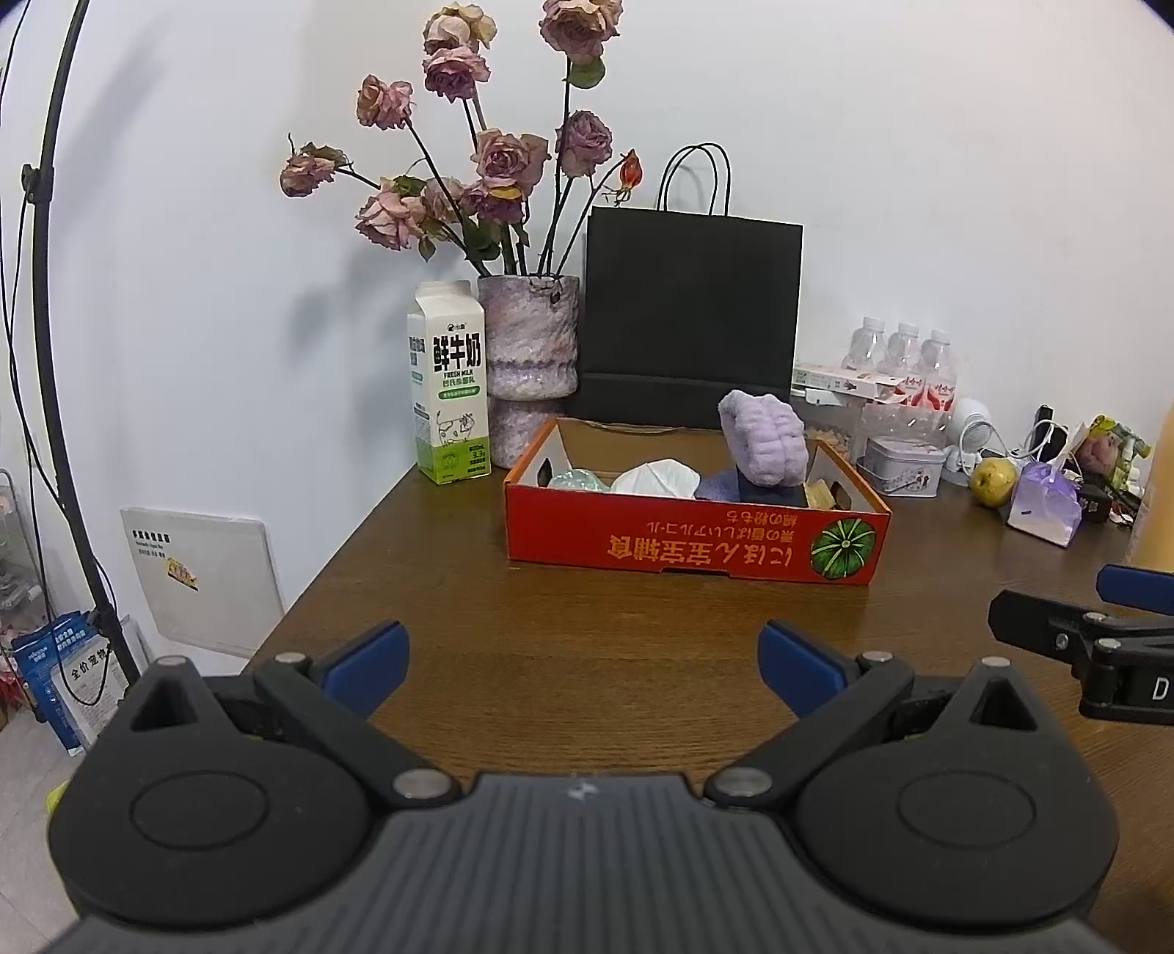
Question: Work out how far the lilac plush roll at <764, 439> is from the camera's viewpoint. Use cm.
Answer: 42.4 cm

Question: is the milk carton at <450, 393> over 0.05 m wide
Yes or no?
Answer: yes

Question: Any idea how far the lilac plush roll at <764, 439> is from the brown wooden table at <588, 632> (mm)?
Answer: 206 mm

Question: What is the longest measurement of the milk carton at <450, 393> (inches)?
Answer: 9.2 in

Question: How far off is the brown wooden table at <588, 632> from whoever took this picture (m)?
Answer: 0.379 m

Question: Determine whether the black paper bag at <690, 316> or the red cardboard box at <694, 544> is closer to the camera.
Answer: the red cardboard box

